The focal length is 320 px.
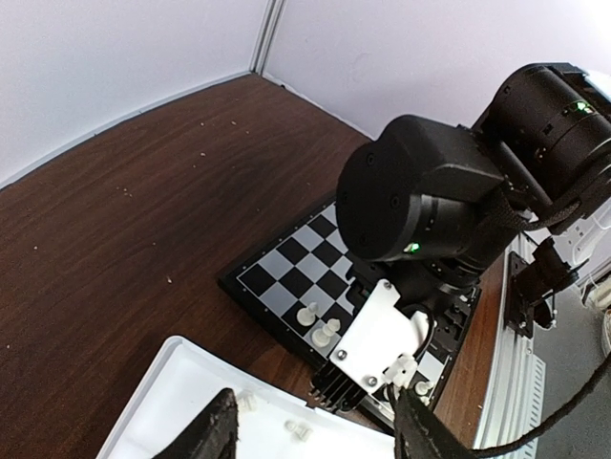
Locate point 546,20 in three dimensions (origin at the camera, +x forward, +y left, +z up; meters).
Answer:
(0.392, -0.429, 0.403)

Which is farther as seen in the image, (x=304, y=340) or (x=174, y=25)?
(x=174, y=25)

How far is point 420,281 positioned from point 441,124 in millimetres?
108

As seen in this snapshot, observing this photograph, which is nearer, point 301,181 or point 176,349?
point 176,349

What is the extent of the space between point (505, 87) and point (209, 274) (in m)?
0.329

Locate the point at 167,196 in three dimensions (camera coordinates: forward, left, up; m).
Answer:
(0.396, 0.196, 0.056)

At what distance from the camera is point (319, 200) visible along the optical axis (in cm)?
48.7

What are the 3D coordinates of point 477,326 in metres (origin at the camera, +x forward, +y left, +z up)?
(0.436, -0.249, -0.133)

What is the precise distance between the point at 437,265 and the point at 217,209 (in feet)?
0.994

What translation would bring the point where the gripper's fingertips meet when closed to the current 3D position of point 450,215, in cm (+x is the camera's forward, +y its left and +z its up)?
(4.6, -6.1, 6.4)

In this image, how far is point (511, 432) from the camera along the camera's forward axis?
0.329 meters

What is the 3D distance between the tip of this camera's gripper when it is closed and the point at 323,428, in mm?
229

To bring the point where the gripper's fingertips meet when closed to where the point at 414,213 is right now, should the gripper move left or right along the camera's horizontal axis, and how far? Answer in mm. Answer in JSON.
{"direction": "right", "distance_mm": 40}

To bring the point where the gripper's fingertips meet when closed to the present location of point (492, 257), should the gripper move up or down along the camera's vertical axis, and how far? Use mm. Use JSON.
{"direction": "up", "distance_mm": 41}

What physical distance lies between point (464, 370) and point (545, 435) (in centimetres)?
19.5

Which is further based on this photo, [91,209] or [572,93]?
[91,209]

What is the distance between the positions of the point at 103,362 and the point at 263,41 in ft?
2.454

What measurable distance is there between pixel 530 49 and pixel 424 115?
27.1cm

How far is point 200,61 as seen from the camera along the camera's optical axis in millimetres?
571

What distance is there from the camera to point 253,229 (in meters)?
0.410

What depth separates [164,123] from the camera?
484 millimetres

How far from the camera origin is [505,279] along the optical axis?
1.745ft

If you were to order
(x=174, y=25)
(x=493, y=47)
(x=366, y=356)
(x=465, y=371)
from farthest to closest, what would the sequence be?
1. (x=493, y=47)
2. (x=174, y=25)
3. (x=465, y=371)
4. (x=366, y=356)

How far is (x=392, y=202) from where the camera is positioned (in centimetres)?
13.4

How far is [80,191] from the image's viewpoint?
350 mm

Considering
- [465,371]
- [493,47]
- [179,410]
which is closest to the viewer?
[179,410]

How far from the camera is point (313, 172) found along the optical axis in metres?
0.525
